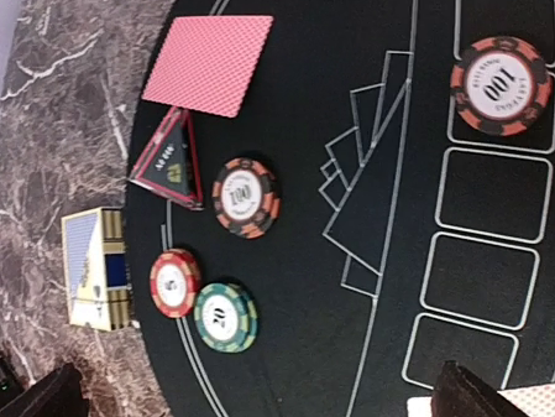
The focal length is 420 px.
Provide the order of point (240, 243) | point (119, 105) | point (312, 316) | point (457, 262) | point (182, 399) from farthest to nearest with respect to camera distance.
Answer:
point (119, 105) → point (182, 399) → point (240, 243) → point (312, 316) → point (457, 262)

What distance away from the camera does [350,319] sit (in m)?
0.19

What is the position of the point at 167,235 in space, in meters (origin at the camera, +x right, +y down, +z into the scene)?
(-0.071, 0.018, 0.267)

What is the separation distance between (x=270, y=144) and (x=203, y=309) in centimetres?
10.2

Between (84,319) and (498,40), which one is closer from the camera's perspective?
(498,40)

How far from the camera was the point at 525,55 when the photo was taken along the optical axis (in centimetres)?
13.8

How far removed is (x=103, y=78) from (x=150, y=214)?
0.453 feet

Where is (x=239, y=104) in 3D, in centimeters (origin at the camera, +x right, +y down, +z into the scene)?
(-2.1, -5.6, 22.3)

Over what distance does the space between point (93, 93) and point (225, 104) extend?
17.5 cm

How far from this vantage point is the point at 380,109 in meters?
0.18

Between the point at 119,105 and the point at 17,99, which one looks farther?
the point at 17,99

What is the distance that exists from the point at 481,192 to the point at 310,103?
0.308 ft

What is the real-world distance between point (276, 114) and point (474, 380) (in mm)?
167

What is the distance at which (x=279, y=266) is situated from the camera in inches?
8.51

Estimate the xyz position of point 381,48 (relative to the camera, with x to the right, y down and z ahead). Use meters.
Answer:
(0.049, -0.074, 0.184)

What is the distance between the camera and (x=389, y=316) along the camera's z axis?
0.595ft

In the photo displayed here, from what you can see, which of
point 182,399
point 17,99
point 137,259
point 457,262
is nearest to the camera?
point 457,262

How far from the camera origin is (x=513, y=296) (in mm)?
150

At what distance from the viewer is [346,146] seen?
19.5 centimetres

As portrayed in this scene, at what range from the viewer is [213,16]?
24.8 centimetres

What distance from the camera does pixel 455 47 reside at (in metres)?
0.16

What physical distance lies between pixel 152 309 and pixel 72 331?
0.14 meters

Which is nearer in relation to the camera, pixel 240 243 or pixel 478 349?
pixel 478 349
